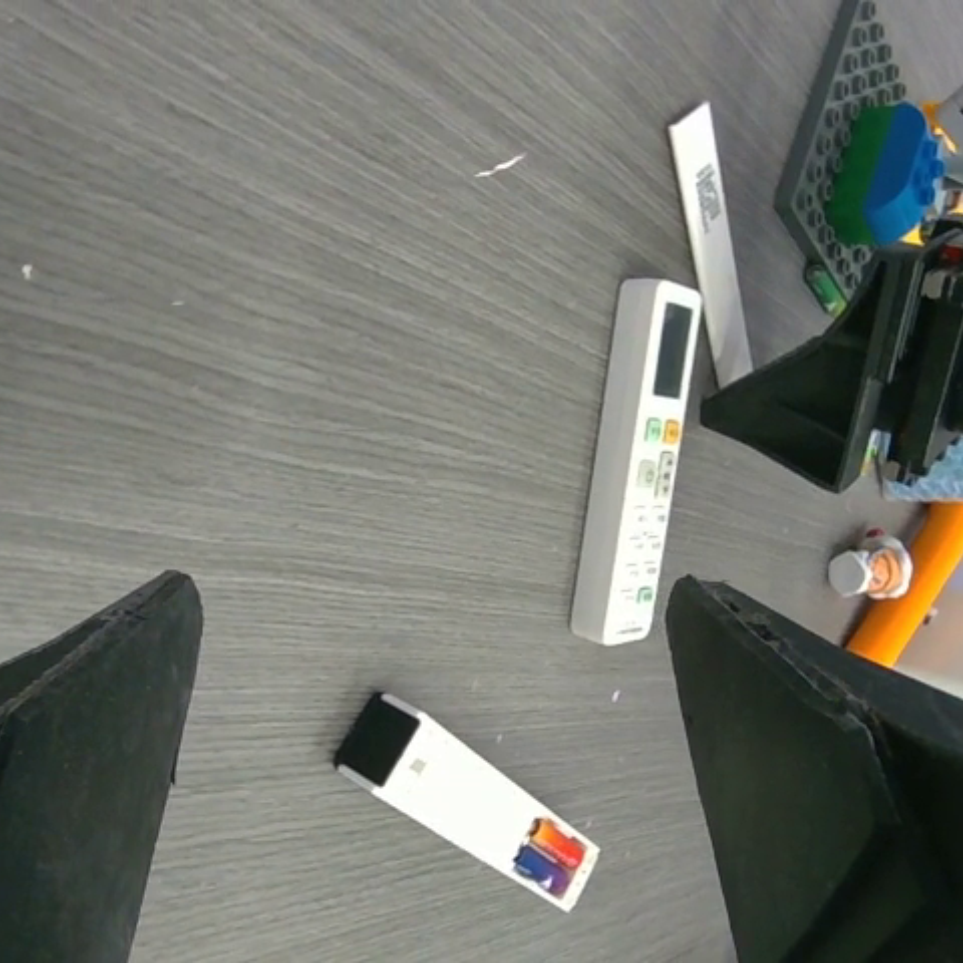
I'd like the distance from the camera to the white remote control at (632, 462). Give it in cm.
34.6 cm
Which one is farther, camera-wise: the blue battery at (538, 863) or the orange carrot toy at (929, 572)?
the orange carrot toy
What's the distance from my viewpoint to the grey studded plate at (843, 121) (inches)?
17.8 in
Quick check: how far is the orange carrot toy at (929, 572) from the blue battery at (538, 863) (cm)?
43.7 cm
